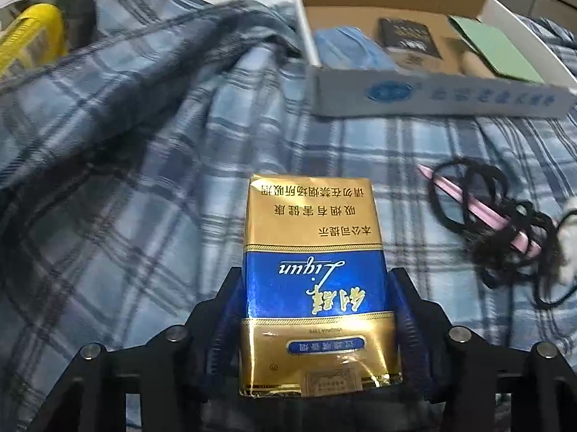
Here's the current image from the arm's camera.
How far are the gold-and-blue cigarette pack near <319, 328> and the cardboard box near <327, 2> from each other? Tell me briefly.
=> Looks like 31.4 cm.
How much jaw opening does the gold-and-blue cigarette pack require? Tell me briefly.
=> About 5.0 cm.
between the plaid shirt and the gold-and-blue cigarette pack which is further from camera
Tell me briefly.
=> The plaid shirt lies farther out.
